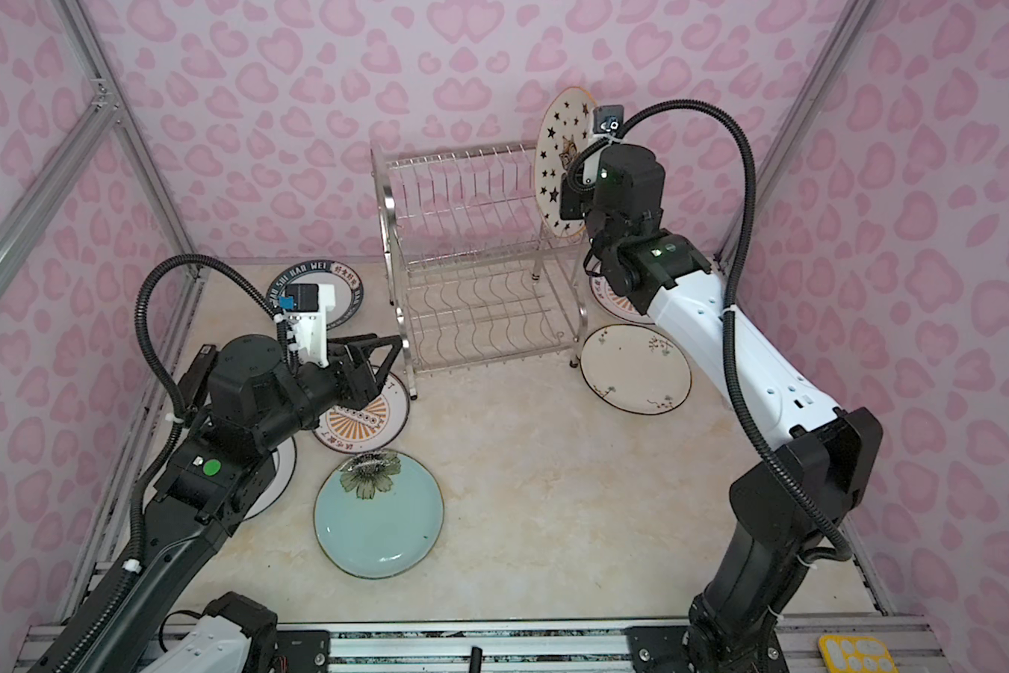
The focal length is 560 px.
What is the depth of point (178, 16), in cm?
87.9
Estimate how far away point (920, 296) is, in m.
0.793
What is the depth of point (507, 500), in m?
0.896
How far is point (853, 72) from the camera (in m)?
0.898
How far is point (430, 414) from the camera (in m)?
0.990
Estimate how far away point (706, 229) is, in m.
1.221
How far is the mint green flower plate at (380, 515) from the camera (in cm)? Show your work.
True span ≈ 20.6 cm
Opposite edges: (313, 515), (446, 515)
Apparent span = 446 − 313 = 133 px
Distance from the camera = focal length × true span ÷ apparent span = 560 × 20.6 ÷ 133 = 86.7 cm
